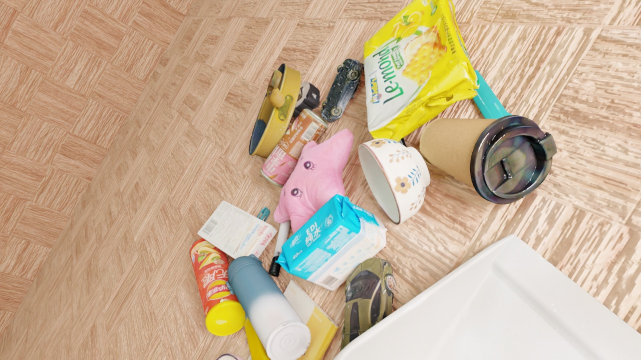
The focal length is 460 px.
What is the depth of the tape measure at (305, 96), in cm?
93.7
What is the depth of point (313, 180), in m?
0.692
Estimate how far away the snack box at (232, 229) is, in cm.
86.3
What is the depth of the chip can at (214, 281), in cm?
85.1
